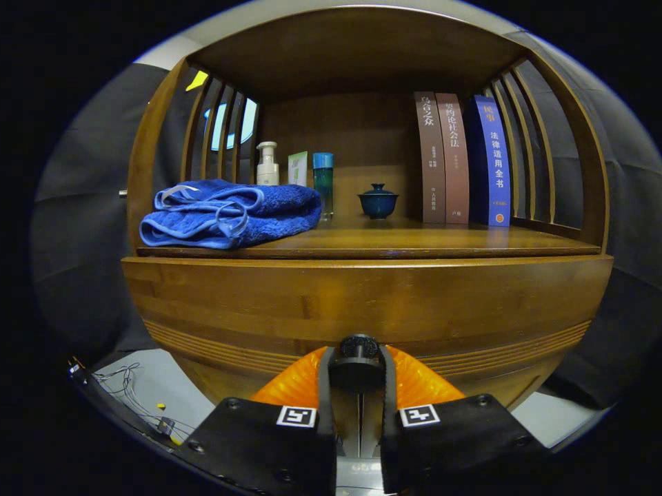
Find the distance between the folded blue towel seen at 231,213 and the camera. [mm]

179 mm

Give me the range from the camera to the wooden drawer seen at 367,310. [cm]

14.2 cm

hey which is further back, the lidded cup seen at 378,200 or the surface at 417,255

the lidded cup seen at 378,200

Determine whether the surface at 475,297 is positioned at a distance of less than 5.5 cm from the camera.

no

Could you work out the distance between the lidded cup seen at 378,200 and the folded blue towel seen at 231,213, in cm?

25.0 cm

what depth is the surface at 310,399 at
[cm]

8.0 cm

